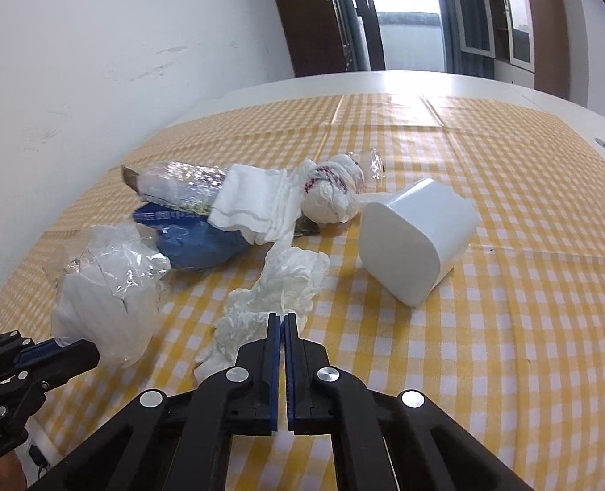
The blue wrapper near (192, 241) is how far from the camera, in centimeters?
Close to 20.1 cm.

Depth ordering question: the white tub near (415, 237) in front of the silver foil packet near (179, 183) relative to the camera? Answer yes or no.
yes

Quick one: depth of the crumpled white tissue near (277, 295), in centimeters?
Roughly 13.9 cm.

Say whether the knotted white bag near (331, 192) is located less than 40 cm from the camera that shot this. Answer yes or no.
yes

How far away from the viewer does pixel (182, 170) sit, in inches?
About 8.2 in from the camera.

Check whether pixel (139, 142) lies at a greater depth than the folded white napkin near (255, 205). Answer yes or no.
yes

